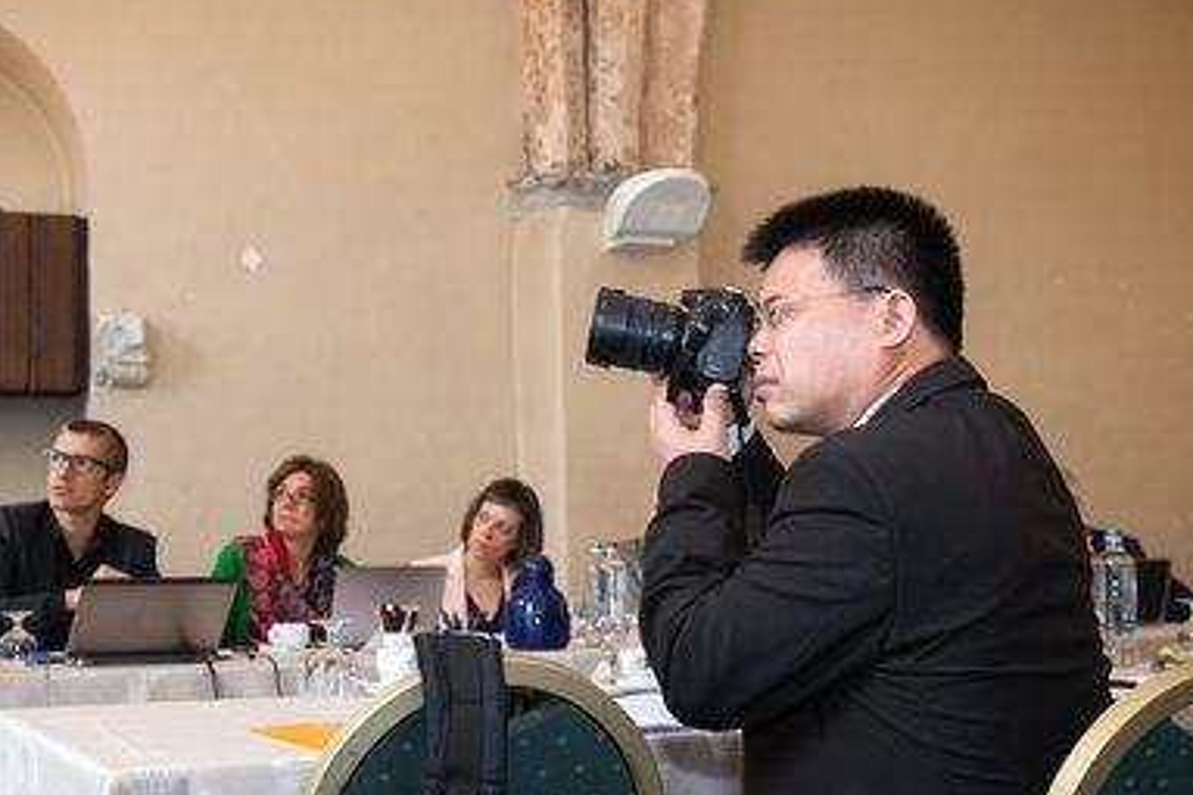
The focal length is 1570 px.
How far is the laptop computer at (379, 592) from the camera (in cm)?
391.2
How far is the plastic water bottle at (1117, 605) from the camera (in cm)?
353.7
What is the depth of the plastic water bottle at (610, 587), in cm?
338.1
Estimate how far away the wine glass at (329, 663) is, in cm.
281.1
